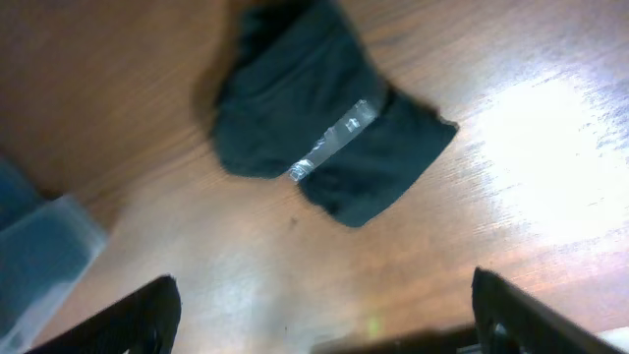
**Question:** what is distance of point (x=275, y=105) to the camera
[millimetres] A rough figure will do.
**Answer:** 220 mm

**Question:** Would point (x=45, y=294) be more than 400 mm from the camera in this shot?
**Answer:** no

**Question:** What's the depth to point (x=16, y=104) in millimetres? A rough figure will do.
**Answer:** 277 mm

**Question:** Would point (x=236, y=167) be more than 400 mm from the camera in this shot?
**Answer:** no

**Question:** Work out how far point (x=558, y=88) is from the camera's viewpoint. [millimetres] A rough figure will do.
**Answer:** 222 mm

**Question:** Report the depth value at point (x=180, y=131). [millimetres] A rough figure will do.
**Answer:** 272 mm

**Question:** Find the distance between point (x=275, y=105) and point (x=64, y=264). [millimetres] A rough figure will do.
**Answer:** 256 mm

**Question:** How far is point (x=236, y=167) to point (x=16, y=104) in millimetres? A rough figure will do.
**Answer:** 206 mm

